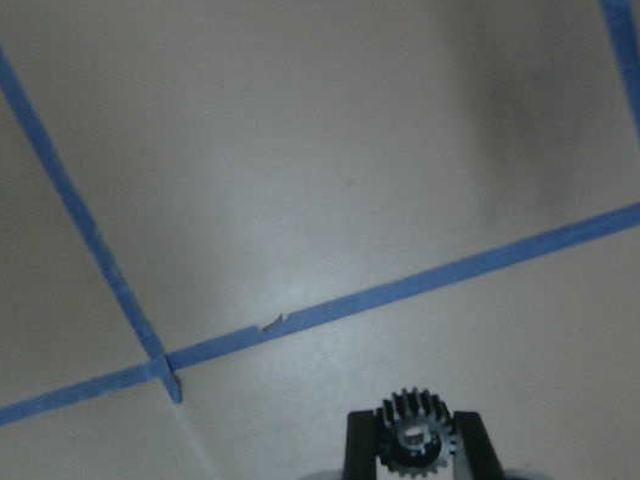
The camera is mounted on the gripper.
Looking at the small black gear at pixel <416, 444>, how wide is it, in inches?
0.7 in
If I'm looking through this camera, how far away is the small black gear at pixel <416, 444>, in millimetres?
141 mm
